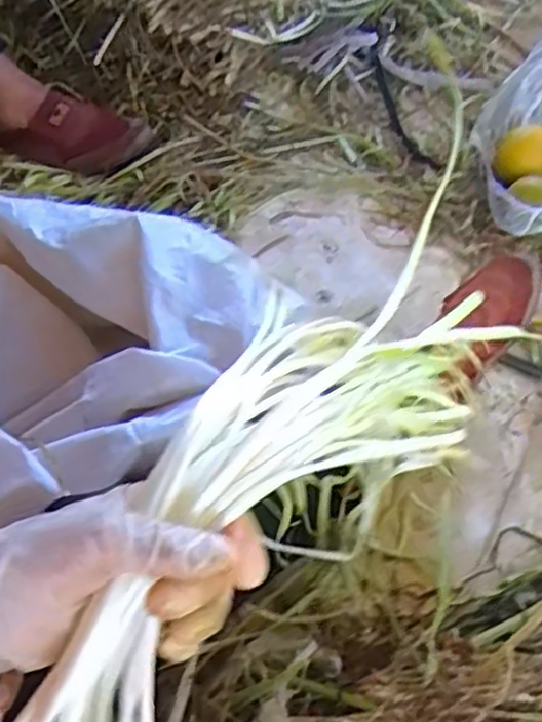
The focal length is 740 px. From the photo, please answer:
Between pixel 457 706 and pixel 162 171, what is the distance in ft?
2.304

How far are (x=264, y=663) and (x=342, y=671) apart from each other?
0.217ft

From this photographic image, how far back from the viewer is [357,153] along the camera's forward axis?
0.983 metres

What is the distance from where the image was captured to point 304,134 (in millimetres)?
998

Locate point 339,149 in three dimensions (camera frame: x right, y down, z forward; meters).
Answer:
(0.089, -0.278, 0.982)

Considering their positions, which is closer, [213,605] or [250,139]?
[213,605]

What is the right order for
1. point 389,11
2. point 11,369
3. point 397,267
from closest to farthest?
1. point 11,369
2. point 397,267
3. point 389,11

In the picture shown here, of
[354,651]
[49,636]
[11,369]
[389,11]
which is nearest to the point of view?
[49,636]

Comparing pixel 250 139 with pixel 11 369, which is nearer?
pixel 11 369

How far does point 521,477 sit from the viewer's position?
72.9 centimetres

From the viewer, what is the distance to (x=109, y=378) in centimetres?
62.8

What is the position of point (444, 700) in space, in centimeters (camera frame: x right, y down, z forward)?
(11.5, 22.7, 48.6)

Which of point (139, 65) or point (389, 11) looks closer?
point (139, 65)

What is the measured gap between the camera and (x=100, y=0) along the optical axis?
3.216ft

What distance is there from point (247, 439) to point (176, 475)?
0.119 ft

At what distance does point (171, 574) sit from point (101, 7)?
2.948ft

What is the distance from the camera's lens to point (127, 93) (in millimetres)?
1029

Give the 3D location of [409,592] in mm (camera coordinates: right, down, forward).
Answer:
(124, 209, 659)

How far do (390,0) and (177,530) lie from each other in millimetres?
1058

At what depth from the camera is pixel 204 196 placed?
92.9 cm

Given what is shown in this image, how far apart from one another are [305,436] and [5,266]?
508mm

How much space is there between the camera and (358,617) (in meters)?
0.643

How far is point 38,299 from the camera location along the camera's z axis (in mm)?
734
